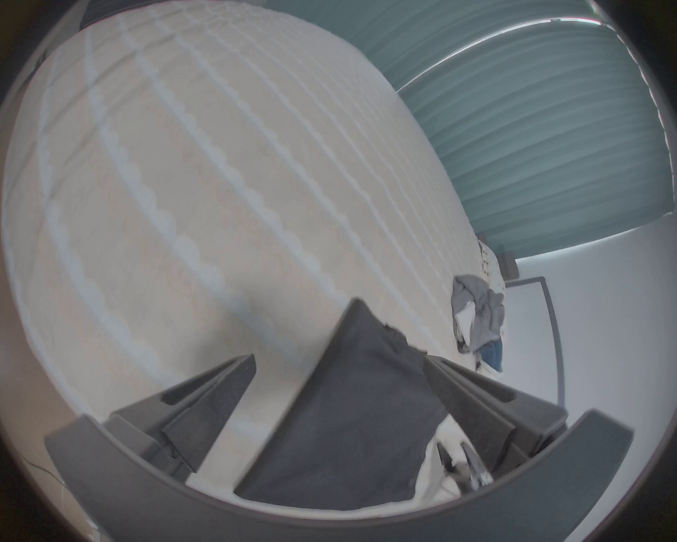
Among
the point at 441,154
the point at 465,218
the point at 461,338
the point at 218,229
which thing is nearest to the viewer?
the point at 218,229

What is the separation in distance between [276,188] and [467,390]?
0.213 m

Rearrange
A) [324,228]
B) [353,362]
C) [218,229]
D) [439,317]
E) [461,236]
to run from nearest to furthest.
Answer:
[218,229]
[353,362]
[324,228]
[439,317]
[461,236]

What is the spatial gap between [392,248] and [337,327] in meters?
0.167

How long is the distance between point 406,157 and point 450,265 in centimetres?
34.9

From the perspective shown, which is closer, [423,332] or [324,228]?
[324,228]

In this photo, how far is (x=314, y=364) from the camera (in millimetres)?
168

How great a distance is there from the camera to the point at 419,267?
0.352m

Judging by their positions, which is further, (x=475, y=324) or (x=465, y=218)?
(x=465, y=218)

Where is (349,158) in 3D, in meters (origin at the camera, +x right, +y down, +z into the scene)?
(0.021, -0.184, 0.271)

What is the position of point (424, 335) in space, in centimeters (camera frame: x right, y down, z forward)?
(16.6, 12.1, 31.7)

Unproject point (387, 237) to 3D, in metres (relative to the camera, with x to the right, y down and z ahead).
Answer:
(0.084, -0.056, 0.293)

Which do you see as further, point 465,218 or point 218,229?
point 465,218

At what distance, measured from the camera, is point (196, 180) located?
0.411 feet

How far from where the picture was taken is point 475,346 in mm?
396

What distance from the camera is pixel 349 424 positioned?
15.7 centimetres

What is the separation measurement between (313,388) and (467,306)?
481 millimetres

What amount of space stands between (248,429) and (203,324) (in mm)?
95

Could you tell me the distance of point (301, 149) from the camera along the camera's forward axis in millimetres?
208

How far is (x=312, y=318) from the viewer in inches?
6.96

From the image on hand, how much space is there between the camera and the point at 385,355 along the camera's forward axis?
0.209 m

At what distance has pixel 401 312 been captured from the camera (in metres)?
0.279

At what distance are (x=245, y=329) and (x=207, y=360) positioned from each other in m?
0.039
